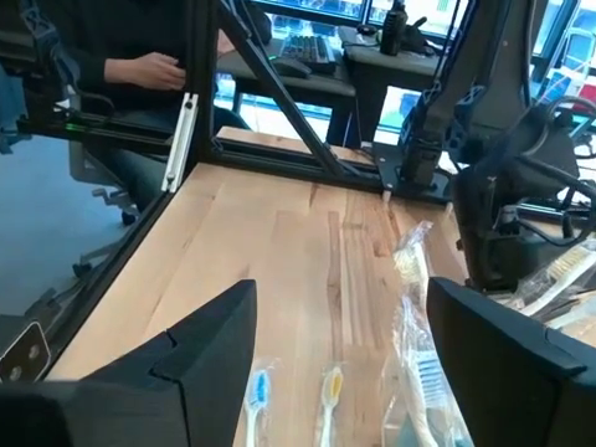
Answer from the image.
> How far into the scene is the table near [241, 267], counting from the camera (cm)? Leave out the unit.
44.2
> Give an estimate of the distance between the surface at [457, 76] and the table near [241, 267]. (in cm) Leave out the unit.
36.8
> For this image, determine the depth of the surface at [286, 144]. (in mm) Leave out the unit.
725
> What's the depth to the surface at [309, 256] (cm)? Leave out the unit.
47.9
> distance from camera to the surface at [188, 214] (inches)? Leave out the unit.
20.3
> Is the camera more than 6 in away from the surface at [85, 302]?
Yes
